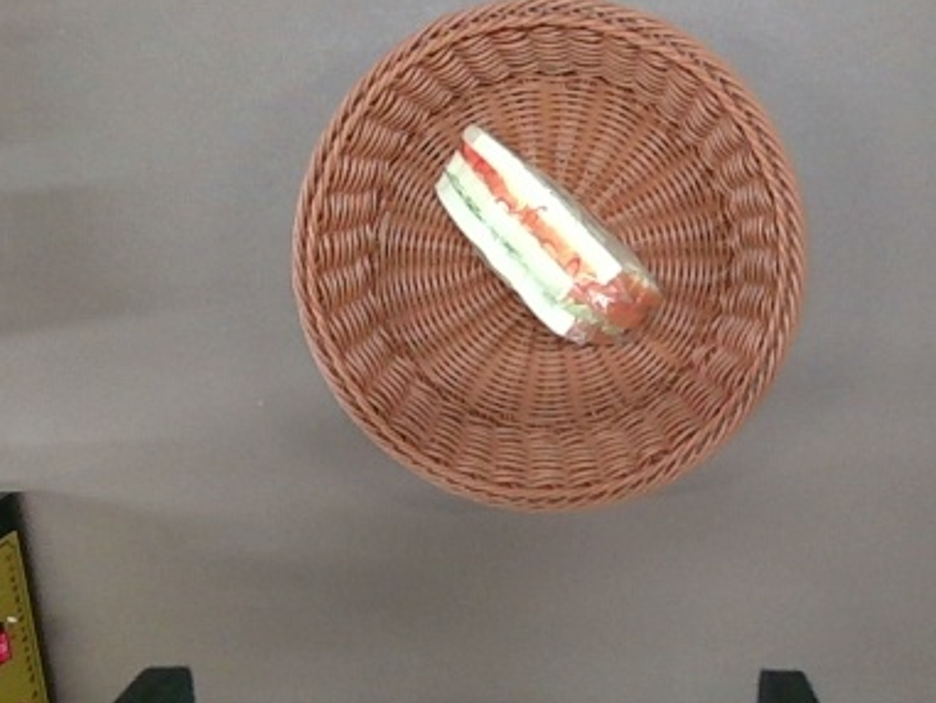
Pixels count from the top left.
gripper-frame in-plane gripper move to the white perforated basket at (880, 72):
not in view
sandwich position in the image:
(549, 237)
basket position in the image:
(377, 342)
